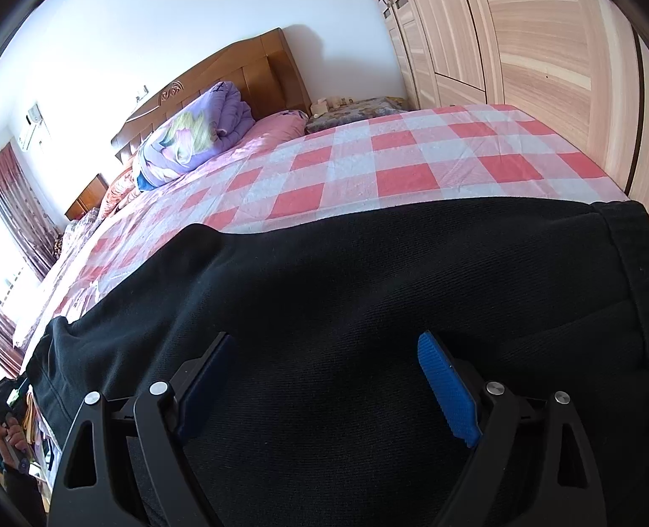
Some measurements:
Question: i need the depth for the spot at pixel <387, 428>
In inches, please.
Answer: 3.6 in.

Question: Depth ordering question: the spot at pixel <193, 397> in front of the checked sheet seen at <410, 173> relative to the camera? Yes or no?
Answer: Yes.

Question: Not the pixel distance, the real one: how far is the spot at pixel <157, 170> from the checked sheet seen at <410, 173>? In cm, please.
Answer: 136.8 cm.

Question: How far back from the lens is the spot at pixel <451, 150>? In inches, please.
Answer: 9.8 in.

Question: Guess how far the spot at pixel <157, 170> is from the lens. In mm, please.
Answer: 1113 mm.

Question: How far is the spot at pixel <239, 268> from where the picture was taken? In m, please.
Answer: 0.179 m.

